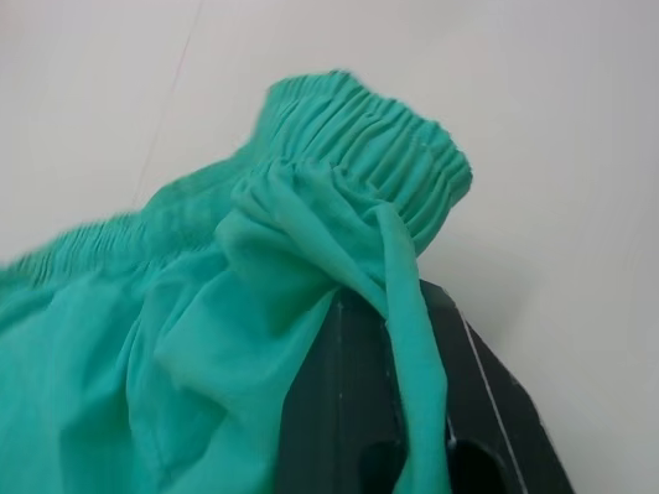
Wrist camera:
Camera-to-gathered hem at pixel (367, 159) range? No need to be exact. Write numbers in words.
Nine centimetres
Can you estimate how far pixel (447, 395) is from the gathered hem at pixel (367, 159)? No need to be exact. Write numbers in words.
Five centimetres
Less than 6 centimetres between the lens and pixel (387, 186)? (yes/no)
No
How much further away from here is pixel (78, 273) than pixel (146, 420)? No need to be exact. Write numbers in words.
Four centimetres
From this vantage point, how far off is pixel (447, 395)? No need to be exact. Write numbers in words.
Six centimetres
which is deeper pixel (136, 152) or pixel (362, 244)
Pixel (136, 152)
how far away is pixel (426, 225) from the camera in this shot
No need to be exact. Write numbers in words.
Nine centimetres
